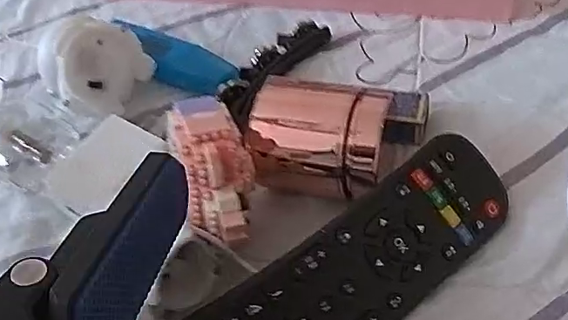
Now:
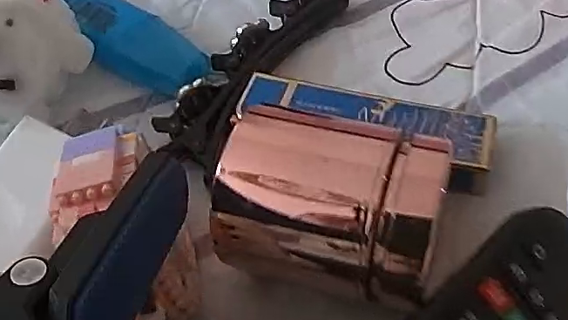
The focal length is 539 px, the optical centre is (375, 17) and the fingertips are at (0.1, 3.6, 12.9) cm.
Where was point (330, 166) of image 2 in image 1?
[317, 109]
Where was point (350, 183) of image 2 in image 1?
[329, 116]
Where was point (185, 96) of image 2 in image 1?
[223, 92]
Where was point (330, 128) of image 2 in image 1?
[317, 89]
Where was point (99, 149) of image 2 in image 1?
[211, 109]
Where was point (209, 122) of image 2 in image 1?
[239, 108]
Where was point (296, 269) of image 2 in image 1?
[300, 174]
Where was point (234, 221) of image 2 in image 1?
[262, 145]
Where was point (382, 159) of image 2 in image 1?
[348, 103]
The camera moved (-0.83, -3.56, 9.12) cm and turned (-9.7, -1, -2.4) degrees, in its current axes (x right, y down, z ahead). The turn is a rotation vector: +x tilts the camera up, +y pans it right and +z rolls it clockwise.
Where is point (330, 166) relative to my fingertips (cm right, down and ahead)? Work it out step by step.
Match in image 1: (317, 109)
Lens distortion: small
Corrected for the turn = (317, 109) rotated by (9.7, 1, 2.4) degrees = (325, 15)
Parallax in y = 15 - 166 = -151 px
Pixels from centre = 15 - 17 = -2 px
Depth = (focal length × move down - pixels from centre × move ahead) / parallax = (539 × (-3.56) - (-2) × 9.12) / (-151) = (-1918.84 - (-18.24)) / (-151) = -1900.6 / (-151) = 12.6 cm
Right of the camera = (x - centre x) × depth / focal length = (330 - 375) × 12.6 / 539 = -1.1 cm
Down from the camera = (y - centre y) × depth / focal length = (166 - 17) × 12.6 / 539 = 3.5 cm
Offset = (right, down, depth) - fingertips = (-1.1, 3.5, 12.6) - (0.1, 3.6, 12.9) = (-1.2, -0.1, -0.3) cm
Would closing now pinch that exact spot? yes
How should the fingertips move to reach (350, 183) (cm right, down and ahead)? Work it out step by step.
Match in image 1: (329, 116)
Lens distortion: small
Corrected for the turn = (329, 116) rotated by (9.7, 1, 2.4) degrees = (337, 22)
Parallax in y = 22 - 183 = -161 px
Pixels from centre = 22 - 17 = 5 px
Depth = (focal length × move down - pixels from centre × move ahead) / parallax = (539 × (-3.56) - 5 × 9.12) / (-161) = (-1918.84 - 45.6) / (-161) = -1964.44 / (-161) = 12.2 cm
Right of the camera = (x - centre x) × depth / focal length = (350 - 375) × 12.2 / 539 = -0.6 cm
Down from the camera = (y - centre y) × depth / focal length = (183 - 17) × 12.2 / 539 = 3.8 cm
Offset = (right, down, depth) - fingertips = (-0.6, 3.8, 12.2) - (0.1, 3.6, 12.9) = (-0.7, 0.2, -0.7) cm
Would closing now pinch that exact spot? yes
